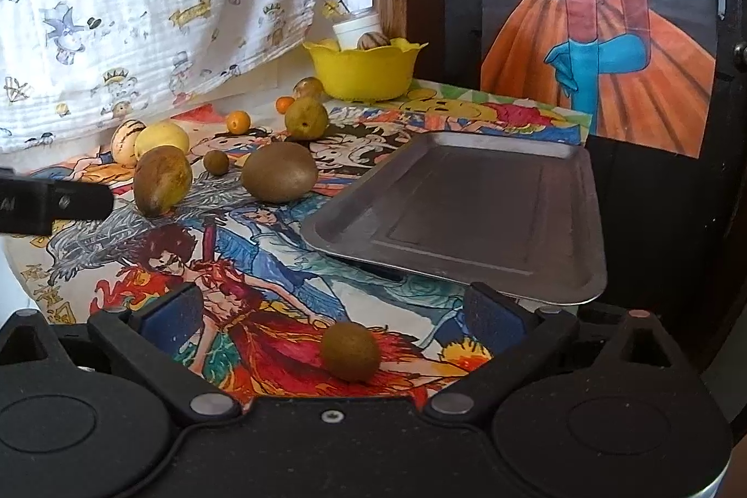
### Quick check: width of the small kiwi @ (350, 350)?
2.9 cm

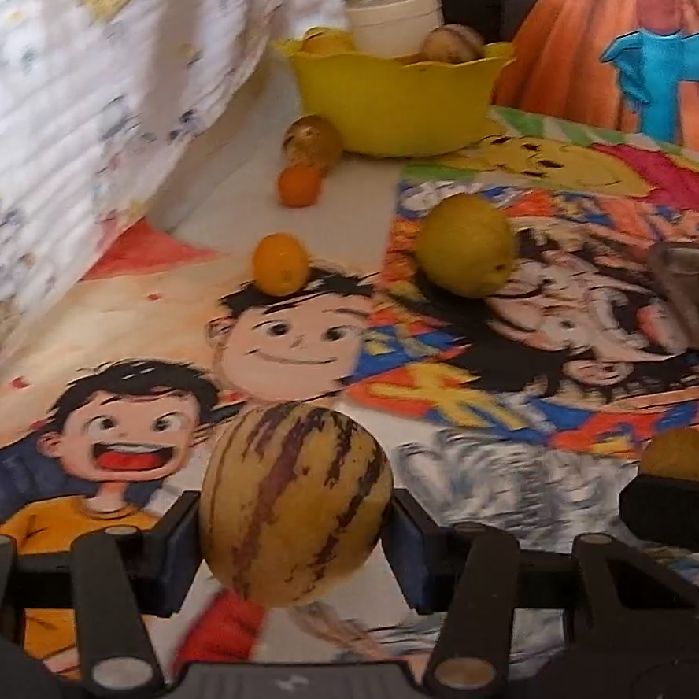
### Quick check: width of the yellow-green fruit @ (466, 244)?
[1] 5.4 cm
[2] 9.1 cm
[1]

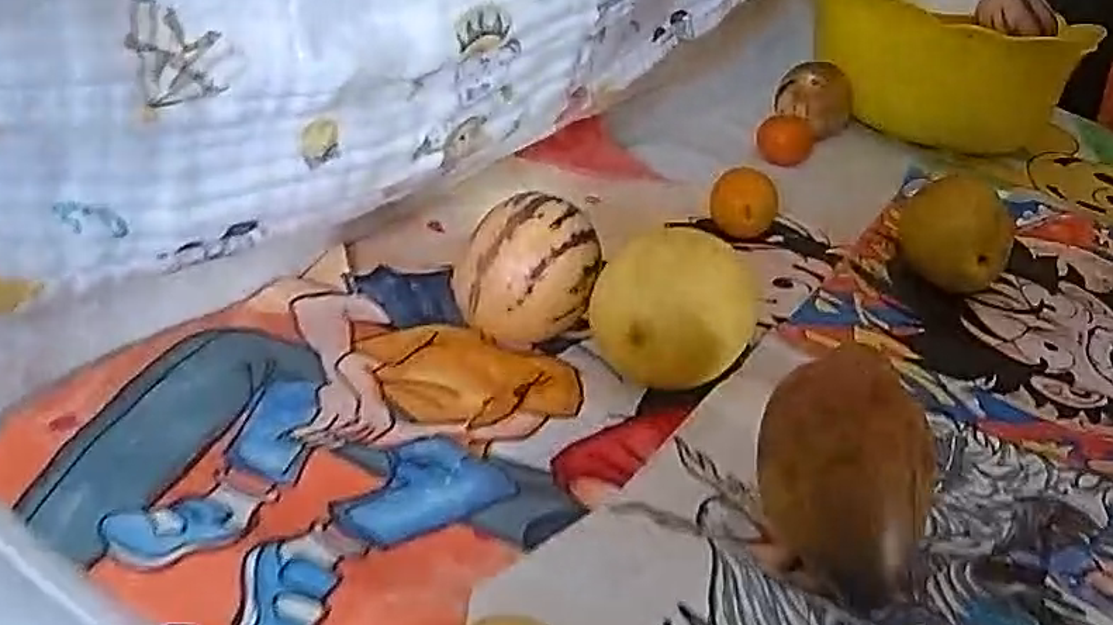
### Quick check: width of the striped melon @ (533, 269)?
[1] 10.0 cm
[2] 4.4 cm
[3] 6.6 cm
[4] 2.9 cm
[2]

